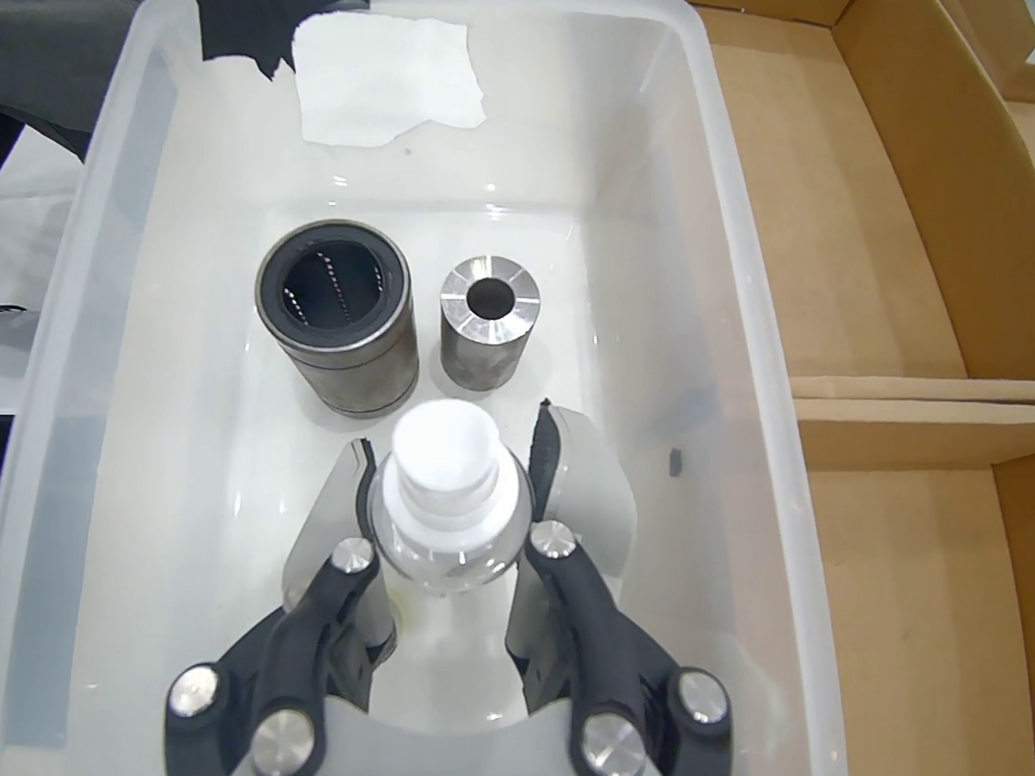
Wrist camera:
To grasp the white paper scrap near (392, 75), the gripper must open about 5 centimeters.
